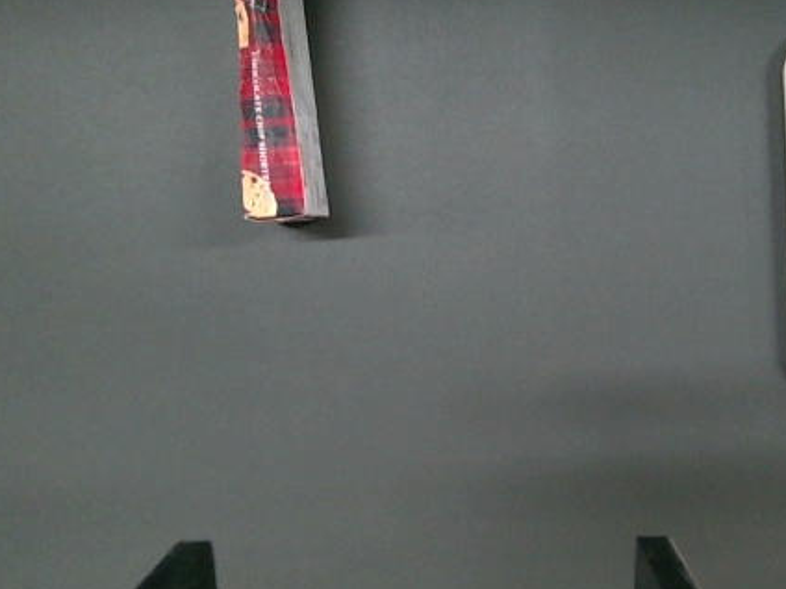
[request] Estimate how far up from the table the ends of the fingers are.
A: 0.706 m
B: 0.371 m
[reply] B: 0.371 m
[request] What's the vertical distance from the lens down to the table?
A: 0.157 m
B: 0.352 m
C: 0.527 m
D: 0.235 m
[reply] C: 0.527 m
